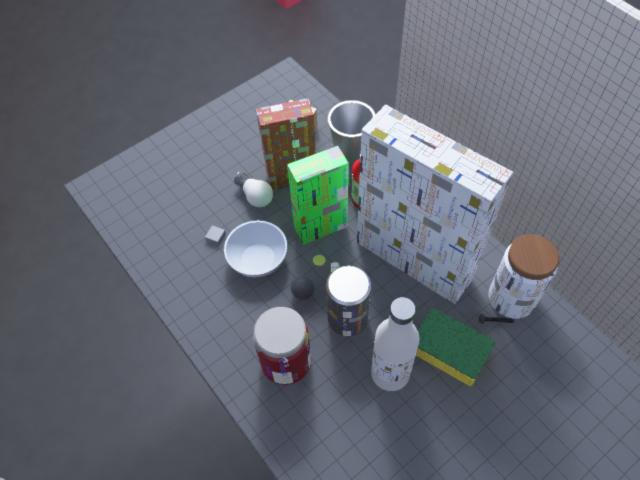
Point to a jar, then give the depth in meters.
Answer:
(282,345), 0.874 meters

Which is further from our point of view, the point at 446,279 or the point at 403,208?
the point at 446,279

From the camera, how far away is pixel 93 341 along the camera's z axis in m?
1.987

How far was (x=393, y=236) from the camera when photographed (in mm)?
1004

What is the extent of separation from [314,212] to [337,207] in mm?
43

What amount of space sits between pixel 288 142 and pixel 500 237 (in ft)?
2.940

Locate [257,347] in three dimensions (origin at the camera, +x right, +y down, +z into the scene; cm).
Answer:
(-8.9, 15.3, 89.2)

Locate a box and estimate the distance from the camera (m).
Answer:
(426, 201), 0.874 m

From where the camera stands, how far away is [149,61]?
264.5cm

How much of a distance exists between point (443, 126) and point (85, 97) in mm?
1573

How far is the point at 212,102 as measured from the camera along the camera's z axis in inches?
50.72

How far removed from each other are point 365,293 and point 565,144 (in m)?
0.689

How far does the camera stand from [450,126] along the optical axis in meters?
1.646

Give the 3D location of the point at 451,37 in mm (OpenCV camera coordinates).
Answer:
(303, -466, 1446)

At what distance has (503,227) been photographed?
5.610 feet

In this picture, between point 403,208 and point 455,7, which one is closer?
point 403,208

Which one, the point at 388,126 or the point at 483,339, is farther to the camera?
the point at 483,339

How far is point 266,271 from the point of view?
3.382 feet

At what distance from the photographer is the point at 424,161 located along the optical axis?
819mm
